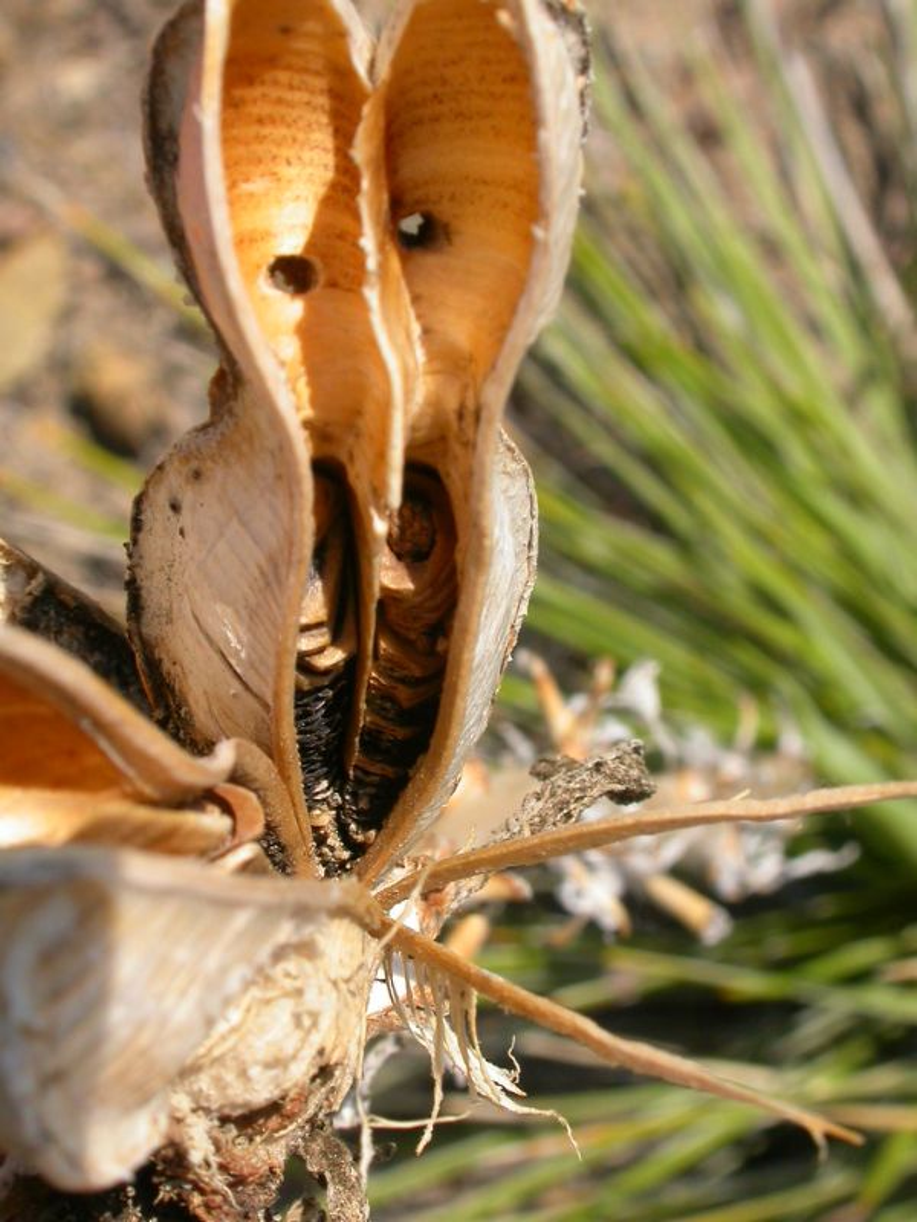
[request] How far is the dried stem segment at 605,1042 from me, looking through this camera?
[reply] The dried stem segment at 605,1042 has a depth from the camera of 9.6 centimeters.
